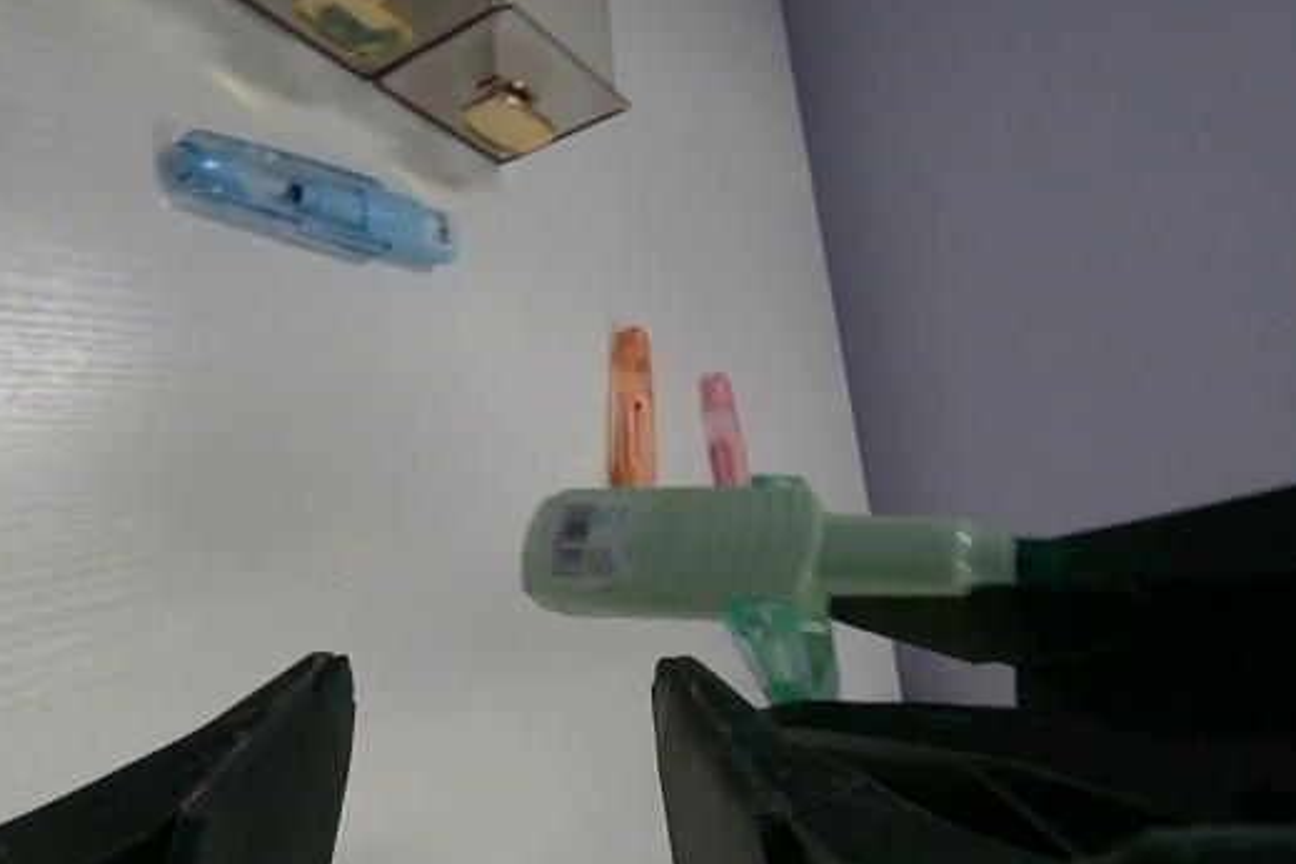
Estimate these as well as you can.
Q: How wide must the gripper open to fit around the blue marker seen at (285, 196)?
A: 2.7 cm
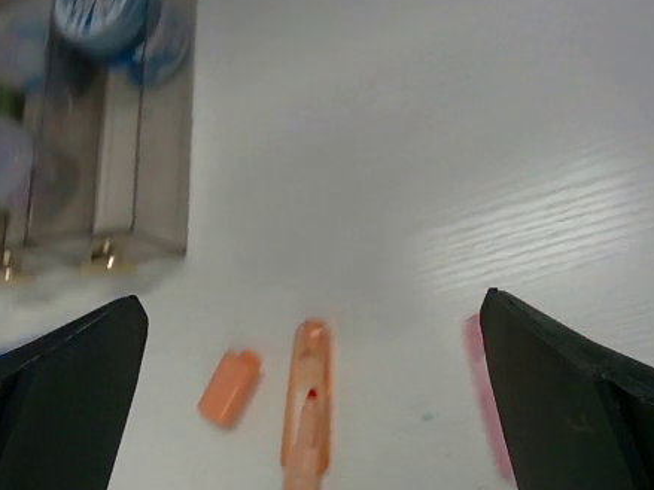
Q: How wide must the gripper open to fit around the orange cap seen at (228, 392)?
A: 2.5 cm
